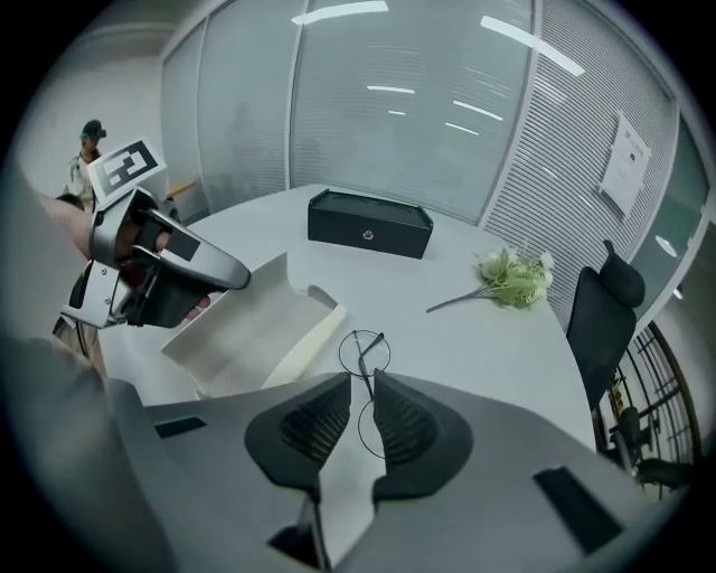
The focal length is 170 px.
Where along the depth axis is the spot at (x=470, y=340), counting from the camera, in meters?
0.208

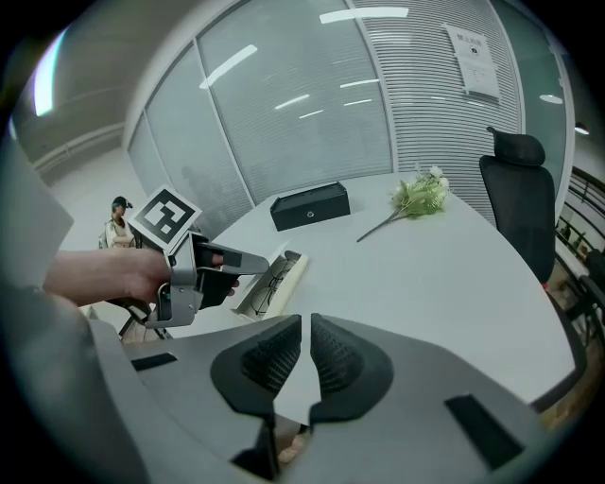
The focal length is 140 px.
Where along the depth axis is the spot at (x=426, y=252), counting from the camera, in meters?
0.226

